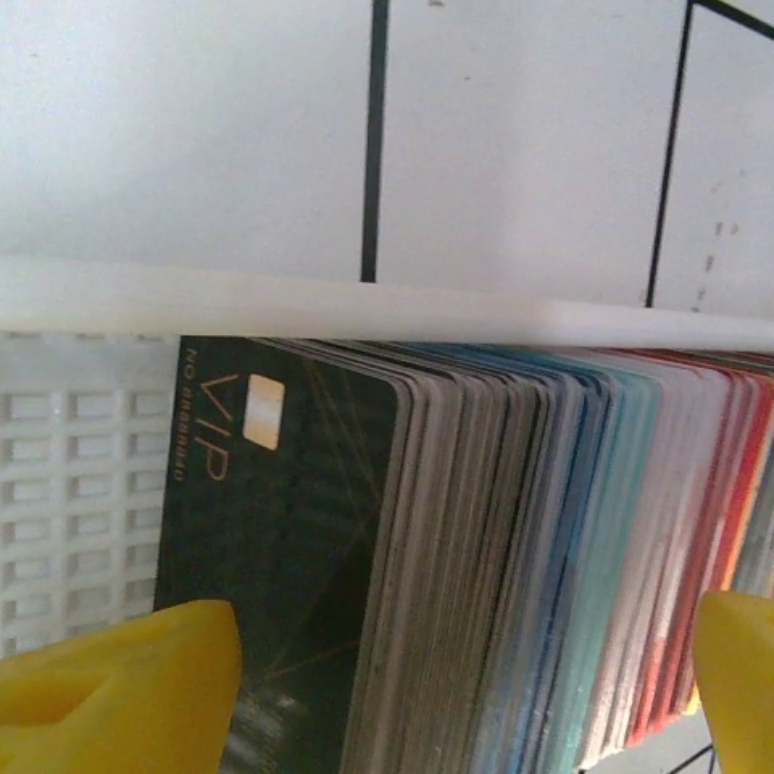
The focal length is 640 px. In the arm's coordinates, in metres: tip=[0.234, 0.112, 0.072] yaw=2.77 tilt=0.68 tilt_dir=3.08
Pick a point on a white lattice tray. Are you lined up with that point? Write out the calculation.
White lattice tray: at (45, 468)
Spot straight below the gripper: (444, 615)
Gap right in the image ≈ -0.044 m
Gap up in the image ≈ 0.017 m
Image right, in the arm's axes = (cos(yaw), sin(yaw)) = (cos(2.77), sin(2.77)) = (-0.932, 0.363)
Image up, in the arm's axes = (-sin(yaw), cos(yaw)) = (-0.363, -0.932)
Move = gap right · image right + gap up · image up = -0.044 · (-0.932, 0.363) + 0.017 · (-0.363, -0.932) = (0.035, -0.032) m
Target = tip + move = (0.234, 0.112) + (0.035, -0.032) = (0.269, 0.080) m
Length of the move = √(0.035² + (-0.032)²) = 0.047 m
Lined up (within 0.02 m)? 0.047 ≥ 0.02, so no
